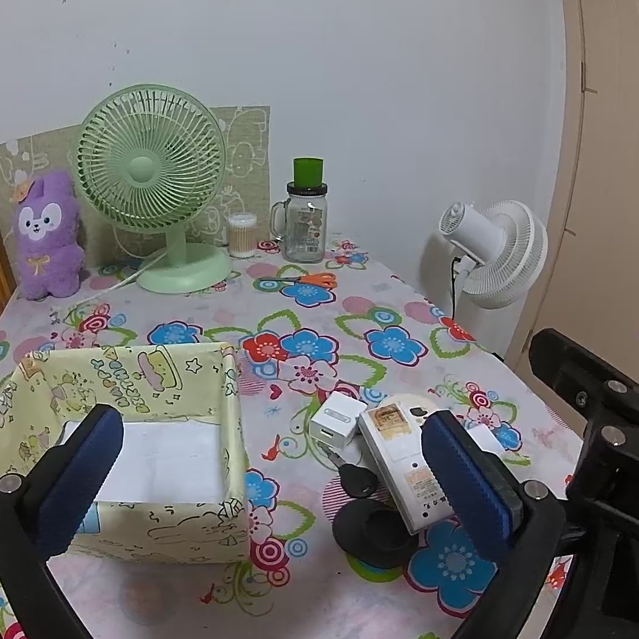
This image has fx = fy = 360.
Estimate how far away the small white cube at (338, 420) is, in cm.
33.4
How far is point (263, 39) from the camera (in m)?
0.552
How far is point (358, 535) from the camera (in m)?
0.228
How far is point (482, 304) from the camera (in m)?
0.784
